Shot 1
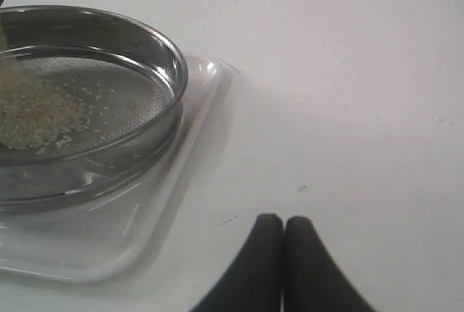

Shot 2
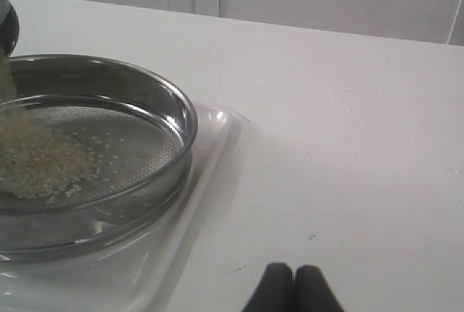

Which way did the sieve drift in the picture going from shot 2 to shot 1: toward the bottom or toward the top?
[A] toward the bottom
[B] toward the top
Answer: [B] toward the top
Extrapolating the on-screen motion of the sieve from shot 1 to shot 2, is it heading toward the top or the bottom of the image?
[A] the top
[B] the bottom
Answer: [B] the bottom
